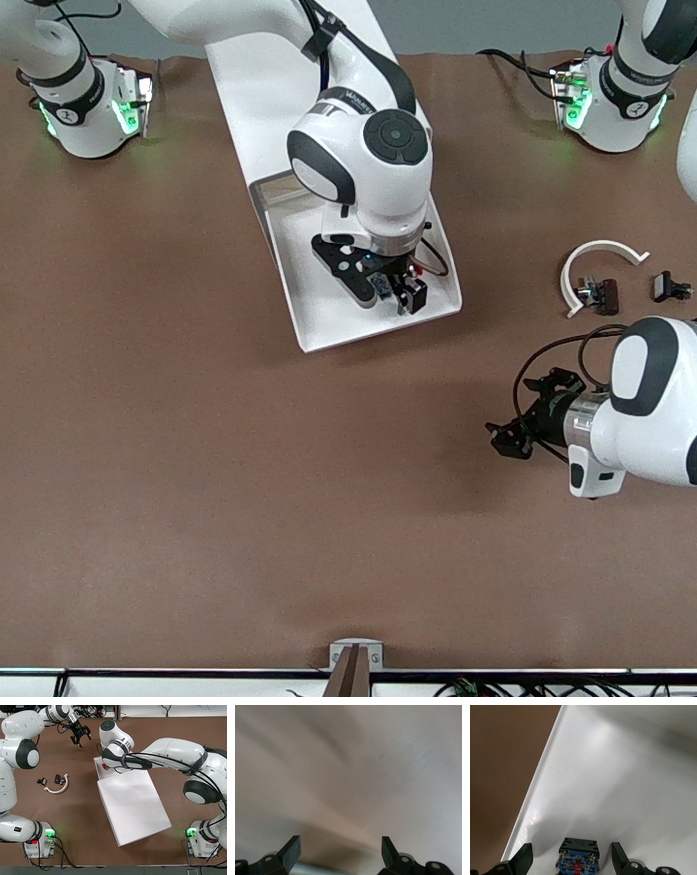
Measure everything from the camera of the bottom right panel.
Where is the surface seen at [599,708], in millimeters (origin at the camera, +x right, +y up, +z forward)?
(16, 80, 146)

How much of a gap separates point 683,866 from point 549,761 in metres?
0.17

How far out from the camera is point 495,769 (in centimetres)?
29.3

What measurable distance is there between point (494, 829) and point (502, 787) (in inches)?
3.55

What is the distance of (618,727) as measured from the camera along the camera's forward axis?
146 millimetres

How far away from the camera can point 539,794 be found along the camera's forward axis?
0.503 ft

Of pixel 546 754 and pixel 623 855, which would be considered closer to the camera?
pixel 623 855

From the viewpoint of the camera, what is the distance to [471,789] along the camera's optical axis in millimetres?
297

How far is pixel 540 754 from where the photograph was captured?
0.29 metres

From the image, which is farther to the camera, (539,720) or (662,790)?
(539,720)

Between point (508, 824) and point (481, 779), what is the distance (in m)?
0.11

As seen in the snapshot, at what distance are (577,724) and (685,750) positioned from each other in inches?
4.24

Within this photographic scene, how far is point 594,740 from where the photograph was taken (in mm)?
148

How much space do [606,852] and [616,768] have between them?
0.09m

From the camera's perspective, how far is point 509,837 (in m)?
0.30

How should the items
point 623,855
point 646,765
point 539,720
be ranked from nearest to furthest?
point 623,855 → point 646,765 → point 539,720

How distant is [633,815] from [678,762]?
68 millimetres

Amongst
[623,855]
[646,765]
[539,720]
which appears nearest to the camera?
[623,855]

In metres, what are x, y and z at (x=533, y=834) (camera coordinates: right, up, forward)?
(-0.055, -0.048, 0.158)

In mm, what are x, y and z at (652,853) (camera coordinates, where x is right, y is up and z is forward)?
(71, -65, 151)

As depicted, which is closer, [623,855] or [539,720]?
[623,855]

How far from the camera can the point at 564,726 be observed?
148 millimetres

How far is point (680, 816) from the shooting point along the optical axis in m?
0.15
